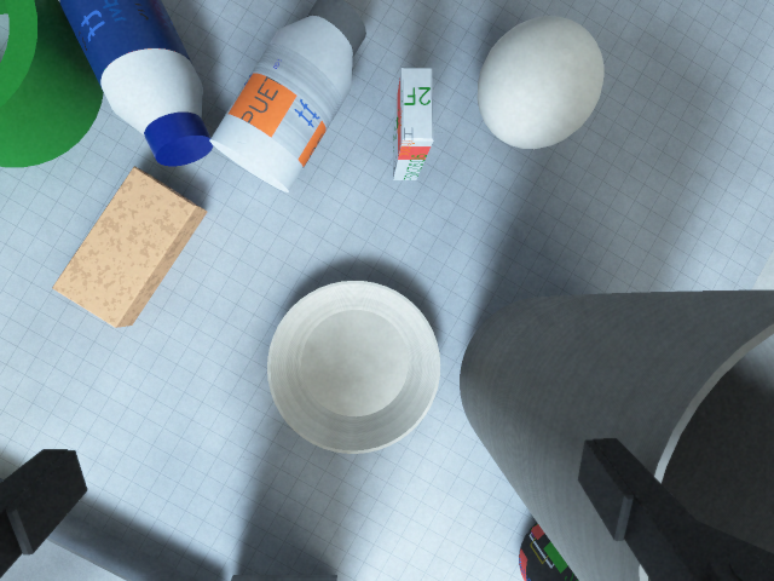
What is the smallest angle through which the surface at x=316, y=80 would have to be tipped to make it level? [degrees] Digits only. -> 33
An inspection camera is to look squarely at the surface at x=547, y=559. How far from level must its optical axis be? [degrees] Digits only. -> 0
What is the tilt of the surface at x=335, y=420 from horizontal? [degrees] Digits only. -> 40
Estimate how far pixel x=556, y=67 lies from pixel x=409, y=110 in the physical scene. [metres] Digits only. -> 0.072
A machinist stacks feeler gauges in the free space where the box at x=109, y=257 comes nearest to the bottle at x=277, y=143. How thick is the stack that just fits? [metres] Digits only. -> 0.032
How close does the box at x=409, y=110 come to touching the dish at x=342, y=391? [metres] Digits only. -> 0.063
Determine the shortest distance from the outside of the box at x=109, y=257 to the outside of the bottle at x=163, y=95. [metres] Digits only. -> 0.009
